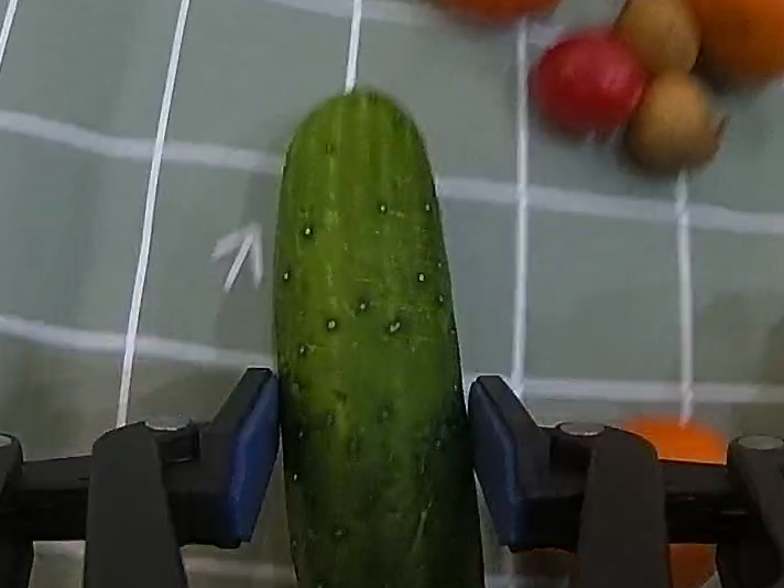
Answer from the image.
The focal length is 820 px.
The side of the image the cucumber must move toward to reach the small red fruit seen at x=589, y=79 is the right.
The cucumber is the target; the vertical direction the small red fruit seen at x=589, y=79 needs to travel in the image is down.
the small red fruit seen at x=589, y=79 is the destination; in depth from the camera, the cucumber goes farther
